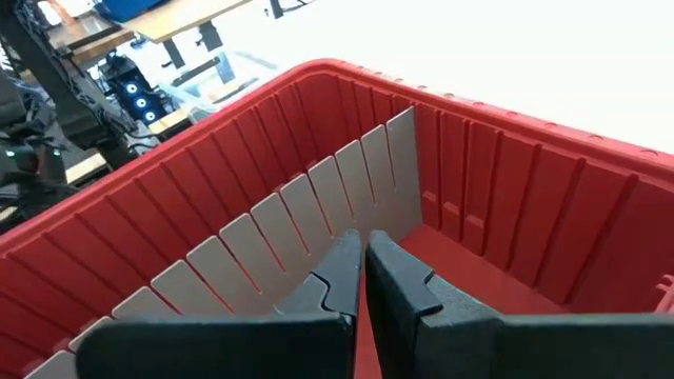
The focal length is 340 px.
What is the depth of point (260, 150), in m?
0.46
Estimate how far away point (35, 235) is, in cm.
32.4
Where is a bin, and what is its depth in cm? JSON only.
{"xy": [520, 200], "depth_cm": 31.6}
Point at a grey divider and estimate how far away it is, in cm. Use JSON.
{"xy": [179, 284], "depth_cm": 28.1}
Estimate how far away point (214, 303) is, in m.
0.31
